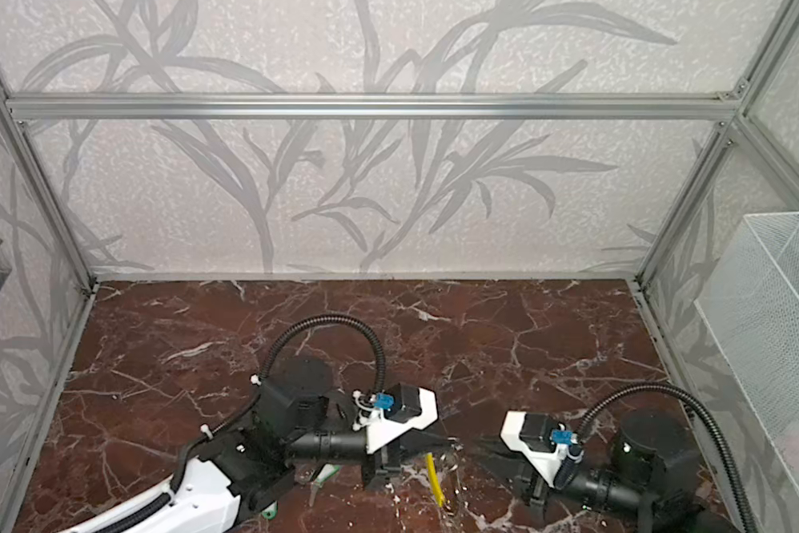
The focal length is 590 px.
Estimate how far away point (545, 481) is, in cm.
61.9
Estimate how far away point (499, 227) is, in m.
1.20
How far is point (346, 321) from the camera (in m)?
0.54
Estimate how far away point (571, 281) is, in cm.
124.2
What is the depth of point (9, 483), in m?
1.00
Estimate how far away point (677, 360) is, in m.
1.17
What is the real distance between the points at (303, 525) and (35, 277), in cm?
67.7
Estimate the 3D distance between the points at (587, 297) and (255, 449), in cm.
87.5
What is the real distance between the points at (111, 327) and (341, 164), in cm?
54.6
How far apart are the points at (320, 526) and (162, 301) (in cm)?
56.9
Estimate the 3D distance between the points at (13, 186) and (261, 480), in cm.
77.6
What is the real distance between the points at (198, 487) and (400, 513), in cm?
46.1
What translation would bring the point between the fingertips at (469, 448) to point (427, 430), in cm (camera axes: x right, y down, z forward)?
-6.5, -3.9, -10.4
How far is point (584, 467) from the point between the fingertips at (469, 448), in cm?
13.0
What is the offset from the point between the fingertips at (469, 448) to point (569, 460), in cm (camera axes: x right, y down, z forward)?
7.4, -1.1, -11.3
